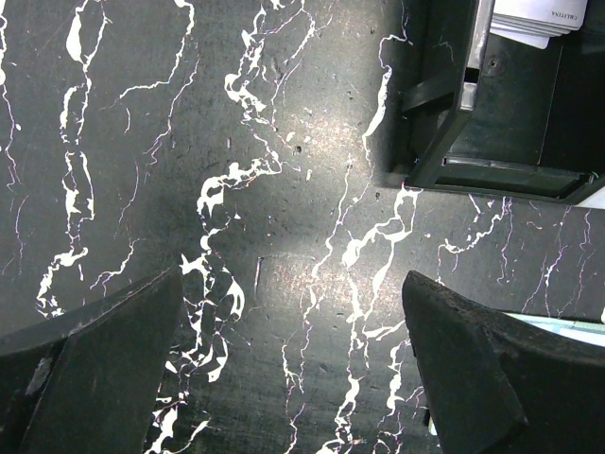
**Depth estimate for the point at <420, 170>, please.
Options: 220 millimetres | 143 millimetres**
220 millimetres

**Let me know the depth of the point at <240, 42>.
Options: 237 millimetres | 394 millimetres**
237 millimetres

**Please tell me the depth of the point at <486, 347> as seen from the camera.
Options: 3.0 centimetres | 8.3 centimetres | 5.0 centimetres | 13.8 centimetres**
8.3 centimetres

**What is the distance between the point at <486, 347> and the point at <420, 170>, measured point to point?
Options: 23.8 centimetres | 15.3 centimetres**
15.3 centimetres

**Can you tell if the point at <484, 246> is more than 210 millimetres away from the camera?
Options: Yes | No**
Yes

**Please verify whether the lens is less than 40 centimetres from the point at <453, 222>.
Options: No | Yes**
Yes

